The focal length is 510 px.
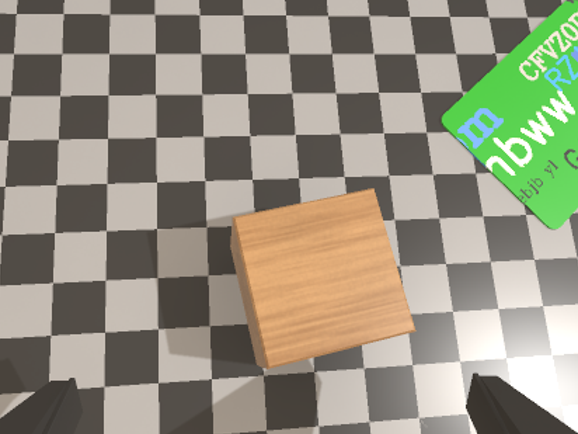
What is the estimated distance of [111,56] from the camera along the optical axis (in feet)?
0.551

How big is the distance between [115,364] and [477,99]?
0.148 m

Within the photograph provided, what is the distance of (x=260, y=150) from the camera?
16.6 cm

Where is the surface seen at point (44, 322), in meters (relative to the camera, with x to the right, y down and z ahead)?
(-0.071, 0.031, 0.144)

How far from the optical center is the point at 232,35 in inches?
6.91

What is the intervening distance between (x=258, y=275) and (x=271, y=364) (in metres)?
0.020

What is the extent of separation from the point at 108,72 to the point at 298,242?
9.3 centimetres

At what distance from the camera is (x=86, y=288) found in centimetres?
14.8

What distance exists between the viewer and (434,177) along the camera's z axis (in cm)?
17.1

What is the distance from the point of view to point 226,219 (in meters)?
0.159

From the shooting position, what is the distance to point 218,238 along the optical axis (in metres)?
0.157

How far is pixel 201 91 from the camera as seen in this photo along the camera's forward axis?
0.553 ft

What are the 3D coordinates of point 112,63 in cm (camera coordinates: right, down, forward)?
(-5.9, -5.1, 16.7)

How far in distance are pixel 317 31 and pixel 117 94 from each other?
0.239 feet

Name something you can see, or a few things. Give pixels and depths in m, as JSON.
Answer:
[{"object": "card", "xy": [564, 107], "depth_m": 0.184}, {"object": "block", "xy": [317, 278], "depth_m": 0.120}]
